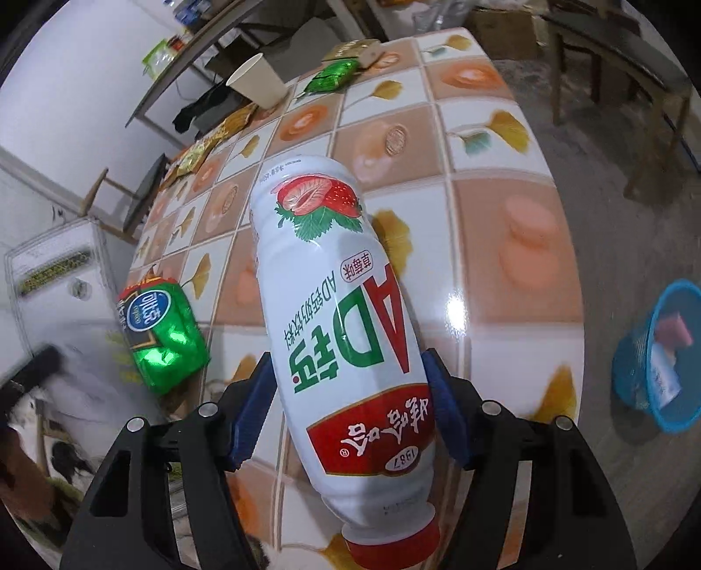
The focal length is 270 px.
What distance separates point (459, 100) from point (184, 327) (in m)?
0.321

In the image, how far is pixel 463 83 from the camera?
7.17 inches

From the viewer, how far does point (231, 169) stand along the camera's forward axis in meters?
0.318

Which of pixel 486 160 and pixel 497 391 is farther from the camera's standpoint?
pixel 486 160

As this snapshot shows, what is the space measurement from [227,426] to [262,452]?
0.344ft

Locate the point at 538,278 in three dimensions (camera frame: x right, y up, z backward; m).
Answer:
(0.100, 0.006, -0.116)

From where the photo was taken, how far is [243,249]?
0.230 metres

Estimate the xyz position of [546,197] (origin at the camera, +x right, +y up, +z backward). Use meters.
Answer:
(0.126, 0.059, -0.129)

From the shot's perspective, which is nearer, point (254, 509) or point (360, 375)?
point (360, 375)

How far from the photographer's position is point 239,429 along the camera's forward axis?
2.72 inches

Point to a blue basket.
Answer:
[657,355]

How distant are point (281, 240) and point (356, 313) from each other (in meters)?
0.044

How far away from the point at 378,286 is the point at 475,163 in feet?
0.405

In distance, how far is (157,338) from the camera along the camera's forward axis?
204 mm

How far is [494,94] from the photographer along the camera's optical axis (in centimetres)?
16.5

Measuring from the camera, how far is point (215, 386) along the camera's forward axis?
7.41 inches

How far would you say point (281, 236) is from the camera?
0.105 m

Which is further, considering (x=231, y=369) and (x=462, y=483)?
(x=231, y=369)

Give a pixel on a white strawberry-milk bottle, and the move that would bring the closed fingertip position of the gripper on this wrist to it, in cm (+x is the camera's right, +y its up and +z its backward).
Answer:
[342,333], offset (-0.3, 2.3, 4.4)
